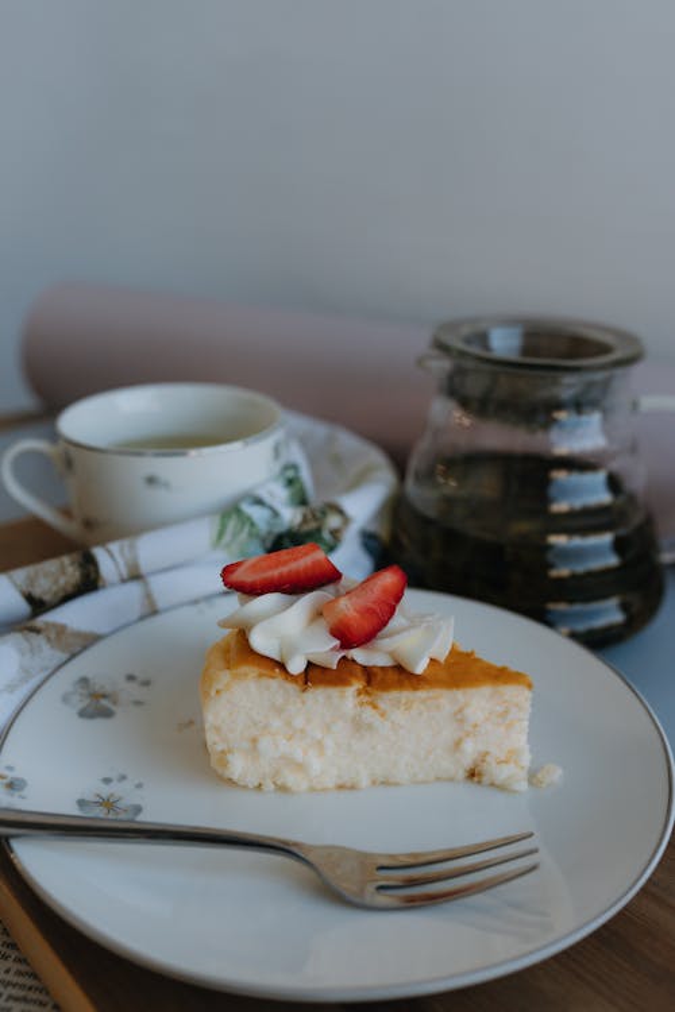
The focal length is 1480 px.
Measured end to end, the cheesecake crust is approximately 0.097 m.
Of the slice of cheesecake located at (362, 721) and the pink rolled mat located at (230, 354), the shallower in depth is the slice of cheesecake.
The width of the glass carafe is 0.115 m.
